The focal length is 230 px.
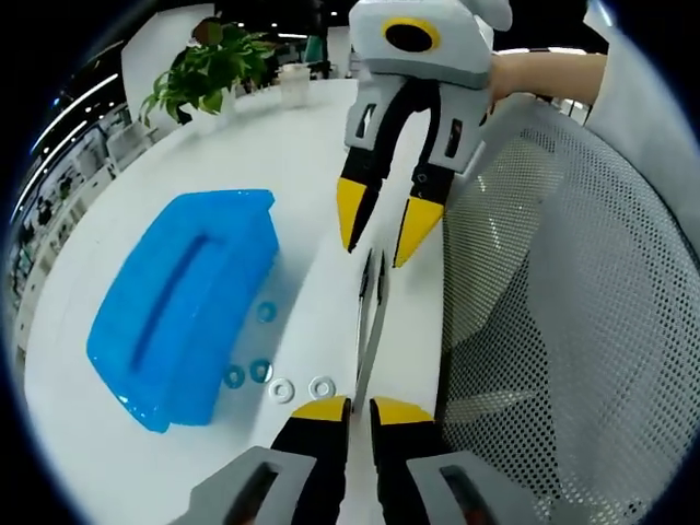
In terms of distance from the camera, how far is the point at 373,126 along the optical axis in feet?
0.392

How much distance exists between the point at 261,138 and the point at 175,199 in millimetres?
292

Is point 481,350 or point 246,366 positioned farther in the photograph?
point 481,350

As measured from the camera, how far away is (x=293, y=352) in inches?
5.48

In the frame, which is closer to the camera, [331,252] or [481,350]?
[481,350]

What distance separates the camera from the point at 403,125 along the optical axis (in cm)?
13.2

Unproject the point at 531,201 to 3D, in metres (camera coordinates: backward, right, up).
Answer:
(-0.162, 0.156, 0.077)

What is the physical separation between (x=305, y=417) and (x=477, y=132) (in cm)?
16.9

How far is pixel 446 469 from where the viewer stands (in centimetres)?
4.7

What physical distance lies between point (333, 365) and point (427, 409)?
0.064 metres

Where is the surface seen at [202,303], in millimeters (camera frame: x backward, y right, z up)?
(-101, -85, -10)

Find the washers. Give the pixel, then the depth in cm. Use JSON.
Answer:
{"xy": [282, 387], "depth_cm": 12.6}

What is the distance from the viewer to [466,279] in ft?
0.631

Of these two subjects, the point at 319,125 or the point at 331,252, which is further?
the point at 319,125

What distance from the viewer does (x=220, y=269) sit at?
0.370 ft

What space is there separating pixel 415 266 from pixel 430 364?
0.079m

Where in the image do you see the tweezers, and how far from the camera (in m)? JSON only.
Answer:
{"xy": [373, 337], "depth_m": 0.147}

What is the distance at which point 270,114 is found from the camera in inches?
18.87

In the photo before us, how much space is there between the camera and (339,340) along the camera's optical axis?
145 mm
